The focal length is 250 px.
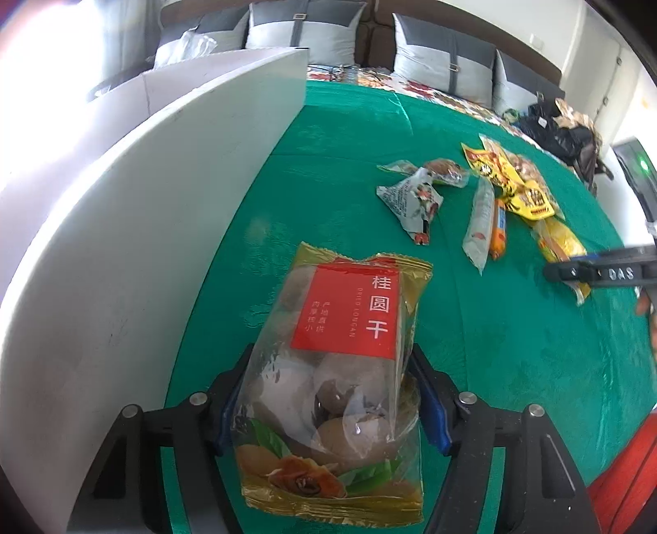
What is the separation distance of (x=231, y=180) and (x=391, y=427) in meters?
0.17

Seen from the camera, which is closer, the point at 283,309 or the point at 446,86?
the point at 283,309

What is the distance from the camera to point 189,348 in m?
0.12

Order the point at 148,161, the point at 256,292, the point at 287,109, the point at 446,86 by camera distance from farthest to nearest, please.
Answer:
the point at 446,86
the point at 287,109
the point at 256,292
the point at 148,161

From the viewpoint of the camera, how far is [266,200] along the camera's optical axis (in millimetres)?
192

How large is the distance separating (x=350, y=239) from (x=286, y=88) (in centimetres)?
19.3

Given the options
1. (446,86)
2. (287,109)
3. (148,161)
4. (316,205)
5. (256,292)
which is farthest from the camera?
(446,86)

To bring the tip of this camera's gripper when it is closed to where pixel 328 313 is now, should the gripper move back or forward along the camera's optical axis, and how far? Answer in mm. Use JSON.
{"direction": "back", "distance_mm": 38}

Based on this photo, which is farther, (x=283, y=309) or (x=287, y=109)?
(x=287, y=109)

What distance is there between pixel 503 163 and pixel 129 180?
0.39 meters

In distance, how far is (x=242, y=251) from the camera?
0.534ft

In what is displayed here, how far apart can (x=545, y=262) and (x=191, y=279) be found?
0.32 m

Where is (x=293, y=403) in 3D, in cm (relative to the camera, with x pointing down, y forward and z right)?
(3.8, 7.2, -1.2)

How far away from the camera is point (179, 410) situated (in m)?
0.06

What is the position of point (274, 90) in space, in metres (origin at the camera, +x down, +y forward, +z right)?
(-0.180, 0.183, -0.053)

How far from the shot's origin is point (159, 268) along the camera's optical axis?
9.8cm

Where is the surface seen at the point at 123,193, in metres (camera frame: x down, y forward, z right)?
(-0.032, 0.063, -0.074)

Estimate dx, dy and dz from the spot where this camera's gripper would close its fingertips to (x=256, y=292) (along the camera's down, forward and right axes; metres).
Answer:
(-0.029, 0.017, -0.045)

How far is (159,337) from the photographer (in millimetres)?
102

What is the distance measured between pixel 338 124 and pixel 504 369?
32.5 cm

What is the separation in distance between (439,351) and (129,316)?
0.16 m

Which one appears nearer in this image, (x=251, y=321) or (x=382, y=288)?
(x=382, y=288)

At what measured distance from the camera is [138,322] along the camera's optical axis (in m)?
0.09

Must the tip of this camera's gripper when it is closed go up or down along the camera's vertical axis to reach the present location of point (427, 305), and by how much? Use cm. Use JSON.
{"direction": "up", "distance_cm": 2.0}

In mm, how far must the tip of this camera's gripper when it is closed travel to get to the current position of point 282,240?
82

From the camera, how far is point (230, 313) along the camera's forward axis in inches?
5.46

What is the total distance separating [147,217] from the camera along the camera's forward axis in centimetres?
8.1
